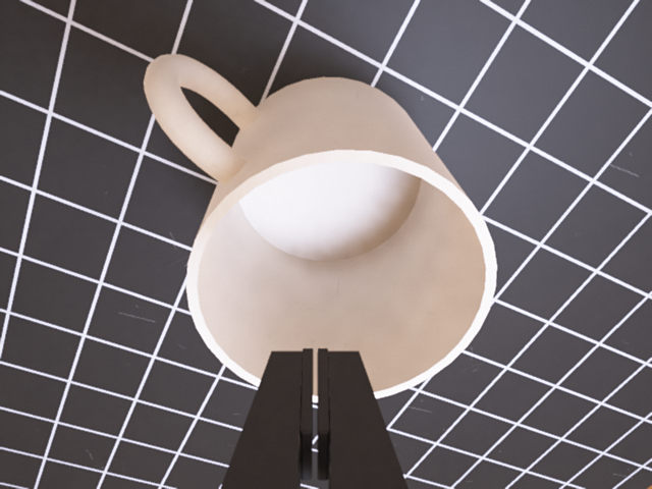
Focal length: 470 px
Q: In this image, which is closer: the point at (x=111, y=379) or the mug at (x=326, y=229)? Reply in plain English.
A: Comparing how far the point at (x=111, y=379) and the mug at (x=326, y=229) are from the camera, the nearer is the mug at (x=326, y=229).
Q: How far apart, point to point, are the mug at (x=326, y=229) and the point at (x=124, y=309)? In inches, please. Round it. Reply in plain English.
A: The 3D distance between the mug at (x=326, y=229) and the point at (x=124, y=309) comes to 5 in.
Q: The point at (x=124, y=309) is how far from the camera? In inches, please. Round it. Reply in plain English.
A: In camera coordinates, the point at (x=124, y=309) has a depth of 10 in.
